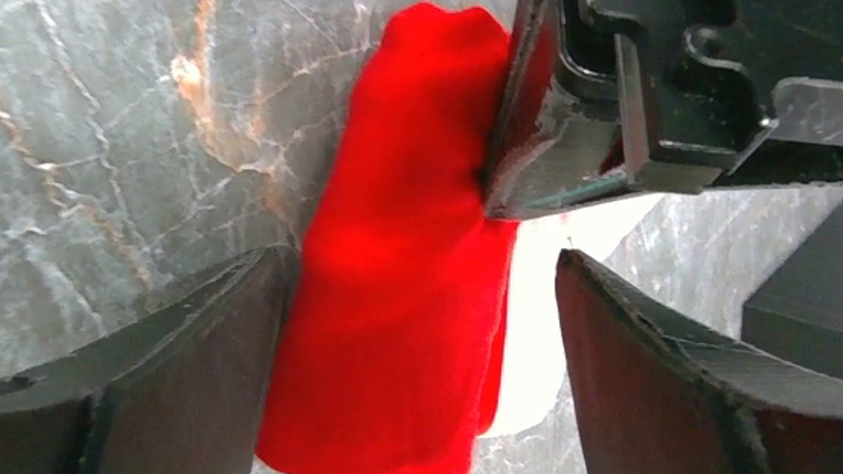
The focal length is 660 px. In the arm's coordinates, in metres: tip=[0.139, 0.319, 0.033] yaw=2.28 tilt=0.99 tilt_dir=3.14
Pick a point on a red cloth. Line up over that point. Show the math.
Red cloth: pixel (386, 368)
Going straight down, the gripper lands at: (415, 262)
Error right in the image: about -0.009 m
Error up in the image: about -0.023 m
Image right, in the arm's axes = (cos(yaw), sin(yaw)) = (cos(2.28), sin(2.28)) = (-0.651, 0.759)
Image up, in the arm's axes = (-sin(yaw), cos(yaw)) = (-0.759, -0.651)
Move = error right * image right + error up * image up = -0.009 * (-0.651, 0.759) + (-0.023) * (-0.759, -0.651) = (0.023, 0.008) m
Target = tip + move = (0.139, 0.319) + (0.023, 0.008) = (0.162, 0.327) m
Distance to move = sqrt(0.023^2 + 0.008^2) = 0.024 m
Lined up before the move (within 0.02 m)? 0.024 >= 0.02, so no
